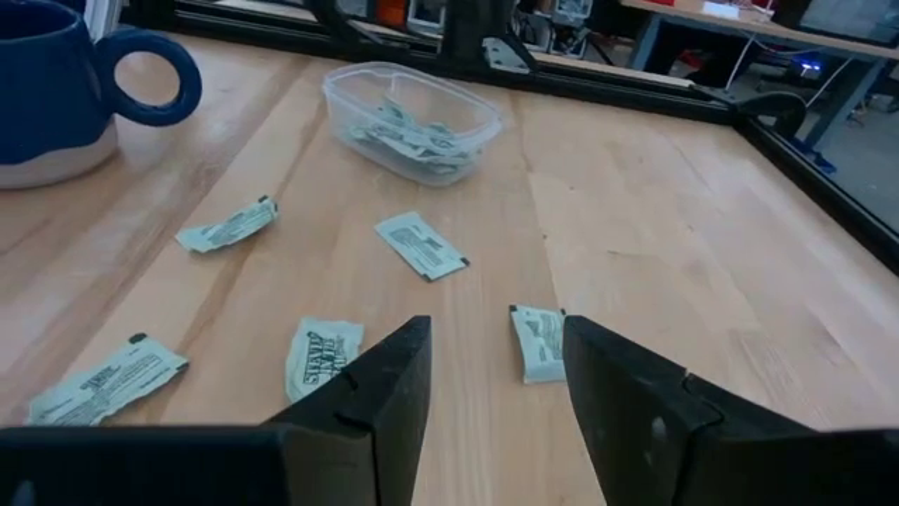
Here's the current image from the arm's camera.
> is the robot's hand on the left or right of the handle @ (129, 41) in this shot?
Right.
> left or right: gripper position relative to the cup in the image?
Right.
